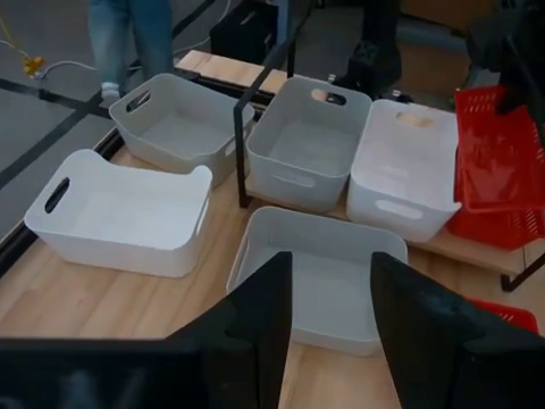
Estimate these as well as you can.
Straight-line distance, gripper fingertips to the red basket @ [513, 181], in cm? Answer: 36.8 centimeters
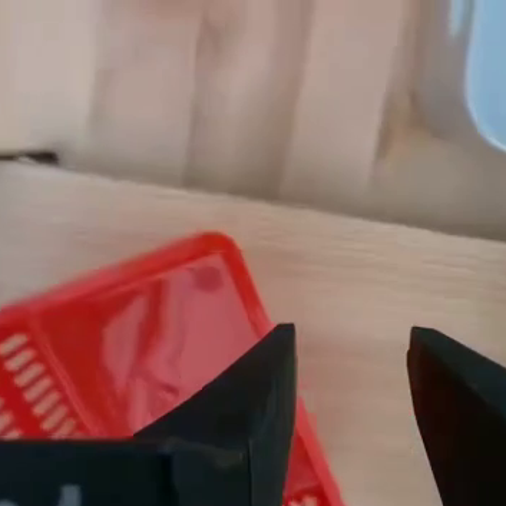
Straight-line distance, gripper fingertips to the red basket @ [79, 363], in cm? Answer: 14.2 centimeters
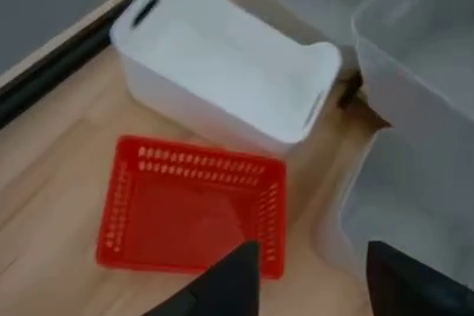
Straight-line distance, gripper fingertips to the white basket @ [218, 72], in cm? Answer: 36.9 centimeters
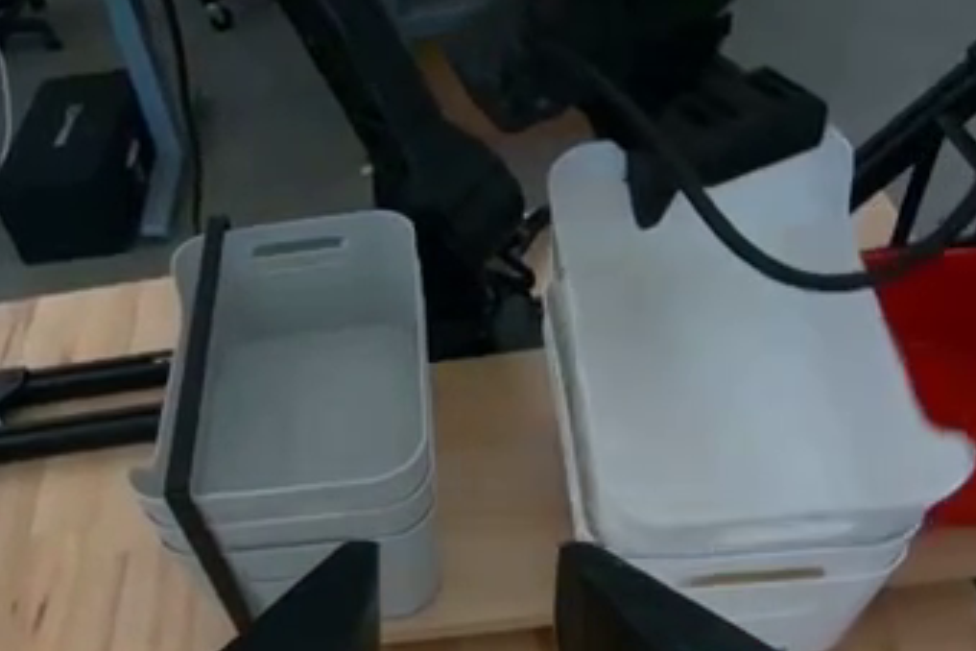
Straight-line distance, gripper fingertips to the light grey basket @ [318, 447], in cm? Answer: 41.6 centimeters
